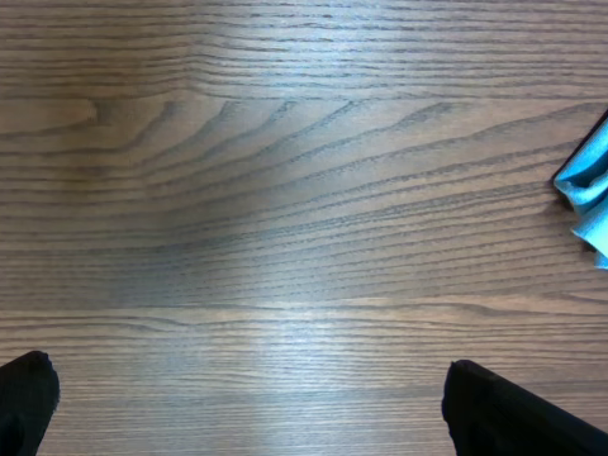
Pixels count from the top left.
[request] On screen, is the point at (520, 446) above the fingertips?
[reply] No.
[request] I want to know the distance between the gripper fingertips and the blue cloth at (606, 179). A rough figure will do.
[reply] 26cm.
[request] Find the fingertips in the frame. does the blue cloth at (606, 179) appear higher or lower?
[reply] Higher.
